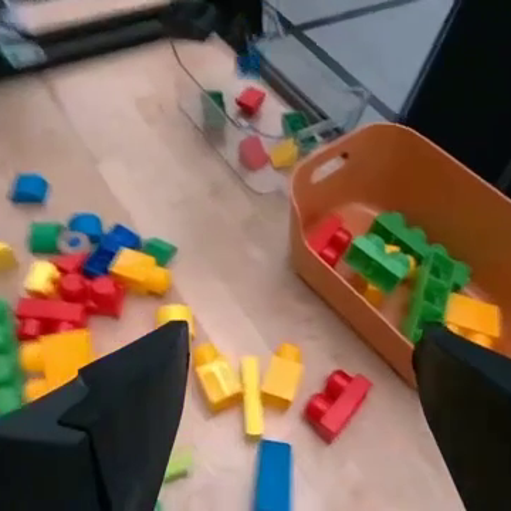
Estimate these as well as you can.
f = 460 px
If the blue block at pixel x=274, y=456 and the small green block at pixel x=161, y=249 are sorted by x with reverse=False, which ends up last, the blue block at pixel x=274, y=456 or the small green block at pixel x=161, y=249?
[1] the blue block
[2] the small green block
1

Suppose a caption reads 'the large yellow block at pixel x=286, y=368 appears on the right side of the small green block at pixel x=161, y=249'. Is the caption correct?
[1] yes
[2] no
1

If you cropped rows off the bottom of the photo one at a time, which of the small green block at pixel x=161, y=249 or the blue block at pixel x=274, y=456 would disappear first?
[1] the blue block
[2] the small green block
1

